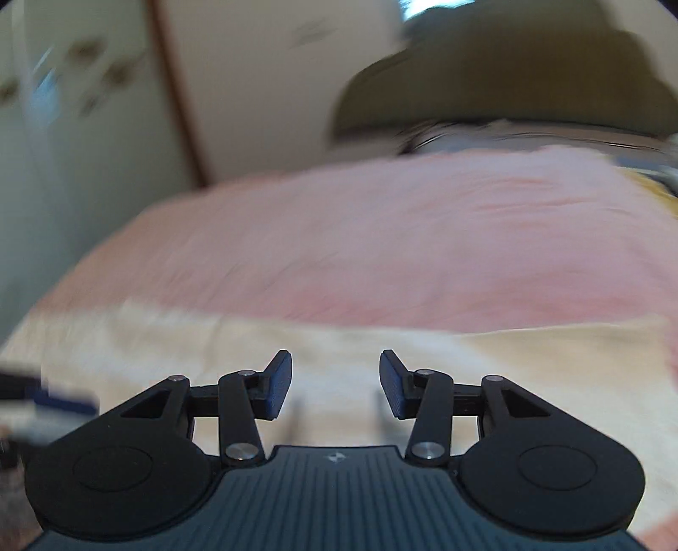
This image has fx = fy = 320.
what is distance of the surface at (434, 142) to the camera roughly 103 centimetres
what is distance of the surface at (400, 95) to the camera roughly 119 centimetres
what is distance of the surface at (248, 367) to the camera roughly 25 centimetres
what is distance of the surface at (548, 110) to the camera roughly 105 centimetres
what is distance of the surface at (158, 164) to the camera roughly 134 centimetres
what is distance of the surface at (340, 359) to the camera roughly 23 centimetres
